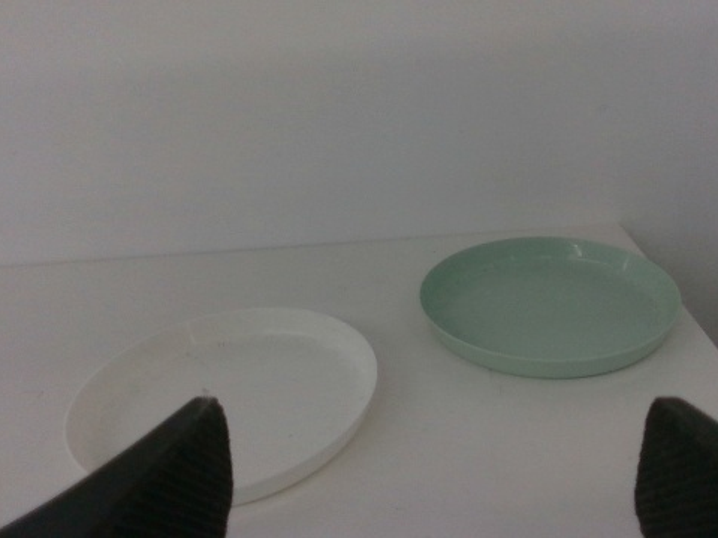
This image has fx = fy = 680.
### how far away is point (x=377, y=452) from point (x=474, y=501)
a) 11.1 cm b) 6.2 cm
b

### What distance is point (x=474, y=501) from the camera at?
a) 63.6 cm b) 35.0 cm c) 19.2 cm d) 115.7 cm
b

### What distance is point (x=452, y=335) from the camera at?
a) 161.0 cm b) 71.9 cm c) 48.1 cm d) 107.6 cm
c

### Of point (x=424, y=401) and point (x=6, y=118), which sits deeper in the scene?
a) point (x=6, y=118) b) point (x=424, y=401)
a

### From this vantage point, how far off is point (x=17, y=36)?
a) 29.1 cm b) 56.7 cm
b

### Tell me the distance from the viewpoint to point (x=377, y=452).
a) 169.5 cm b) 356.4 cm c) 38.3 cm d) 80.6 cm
c

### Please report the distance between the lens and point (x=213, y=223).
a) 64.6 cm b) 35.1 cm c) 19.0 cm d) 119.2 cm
a

